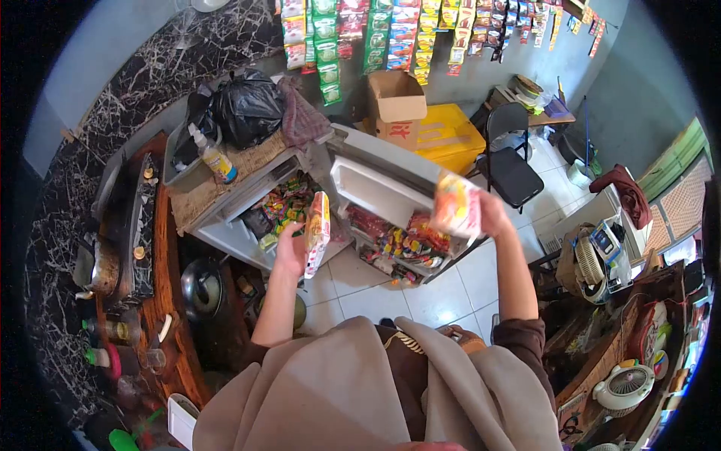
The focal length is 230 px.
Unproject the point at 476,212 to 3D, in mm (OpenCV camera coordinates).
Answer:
(202, -38, 391)

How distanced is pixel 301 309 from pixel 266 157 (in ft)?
3.31

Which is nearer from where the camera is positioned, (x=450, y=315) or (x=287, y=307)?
(x=287, y=307)

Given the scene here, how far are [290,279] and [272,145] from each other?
37.8 centimetres

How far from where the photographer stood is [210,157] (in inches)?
17.13

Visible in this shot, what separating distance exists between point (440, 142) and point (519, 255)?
43.91 inches

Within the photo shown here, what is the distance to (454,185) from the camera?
1.318ft

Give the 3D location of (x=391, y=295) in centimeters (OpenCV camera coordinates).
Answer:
(16.7, 41.5, 149.3)

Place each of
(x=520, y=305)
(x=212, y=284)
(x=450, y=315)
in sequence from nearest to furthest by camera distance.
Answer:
(x=520, y=305)
(x=212, y=284)
(x=450, y=315)

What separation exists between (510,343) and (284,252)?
44.0cm

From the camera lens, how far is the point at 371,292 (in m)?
1.51

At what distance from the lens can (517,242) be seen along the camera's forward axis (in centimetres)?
36.7

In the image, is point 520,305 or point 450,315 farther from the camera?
point 450,315

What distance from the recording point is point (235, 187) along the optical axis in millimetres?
538

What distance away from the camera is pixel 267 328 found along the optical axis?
38.1cm

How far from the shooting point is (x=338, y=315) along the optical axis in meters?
1.41

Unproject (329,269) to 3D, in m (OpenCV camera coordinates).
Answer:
(-0.252, 0.248, 1.524)

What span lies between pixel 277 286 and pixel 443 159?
4.134 ft

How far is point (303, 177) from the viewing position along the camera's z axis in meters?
1.12

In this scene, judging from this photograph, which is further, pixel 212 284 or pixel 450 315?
pixel 450 315

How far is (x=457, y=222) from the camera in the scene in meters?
0.37

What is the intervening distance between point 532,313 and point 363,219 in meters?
0.59

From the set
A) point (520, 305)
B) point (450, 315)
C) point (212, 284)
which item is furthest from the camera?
point (450, 315)
